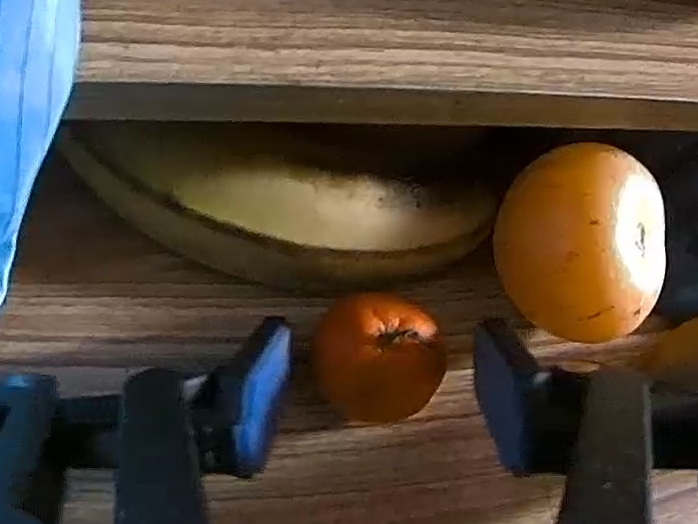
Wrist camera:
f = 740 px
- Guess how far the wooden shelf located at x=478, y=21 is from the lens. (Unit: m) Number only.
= 0.145
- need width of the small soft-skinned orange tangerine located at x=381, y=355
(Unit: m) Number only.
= 0.029
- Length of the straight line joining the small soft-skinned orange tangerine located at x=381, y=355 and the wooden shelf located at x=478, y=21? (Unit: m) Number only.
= 0.071
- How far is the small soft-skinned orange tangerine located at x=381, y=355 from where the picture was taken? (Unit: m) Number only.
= 0.149
